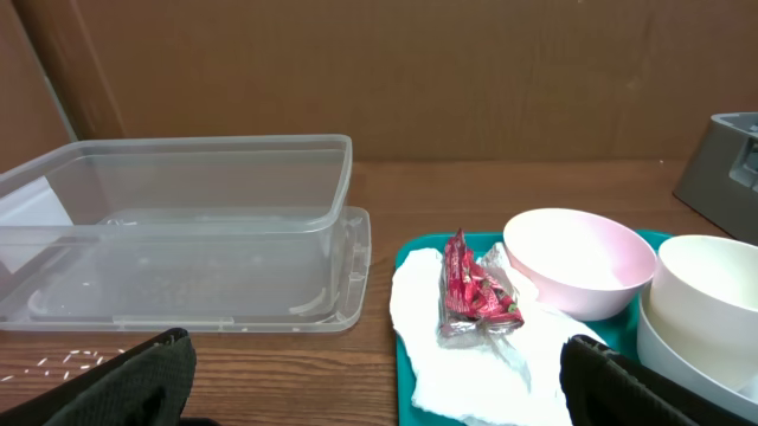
If the image were flipped left-to-right, on which side of the whitish cup located at [701, 258] would the red snack wrapper located at [480, 311] be, left or right?
Answer:
Right.
To shift the view from the red snack wrapper located at [480, 311] toward the whitish cup located at [701, 258], should the camera pan left or right?
Answer:
Right.
